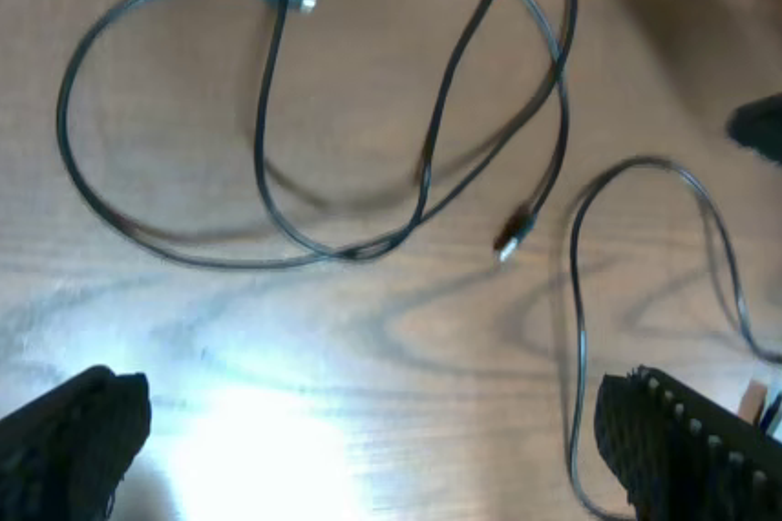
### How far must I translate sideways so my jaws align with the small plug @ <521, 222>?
95 mm right

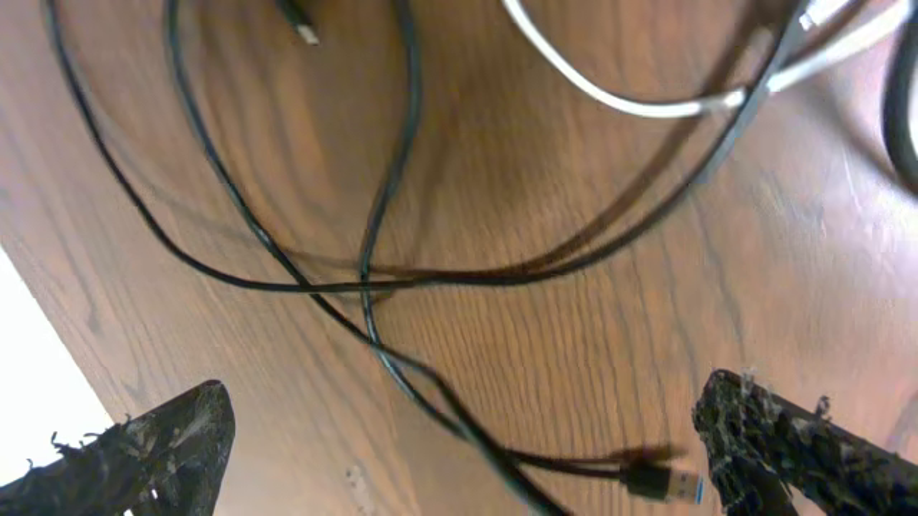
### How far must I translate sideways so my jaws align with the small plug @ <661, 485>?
94 mm right

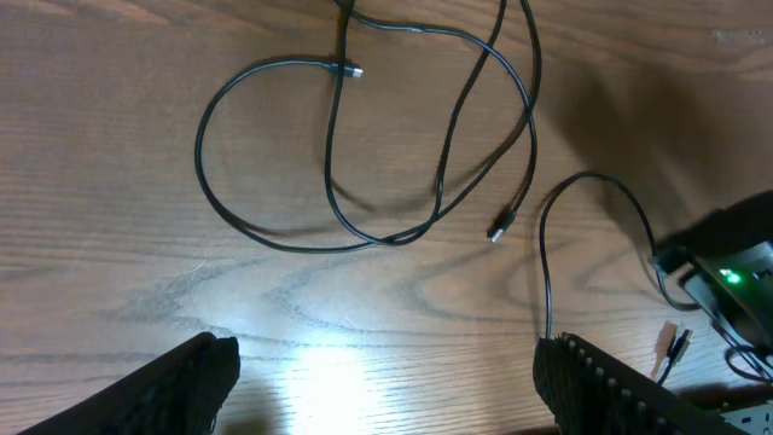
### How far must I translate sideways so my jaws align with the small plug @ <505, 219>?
111 mm right

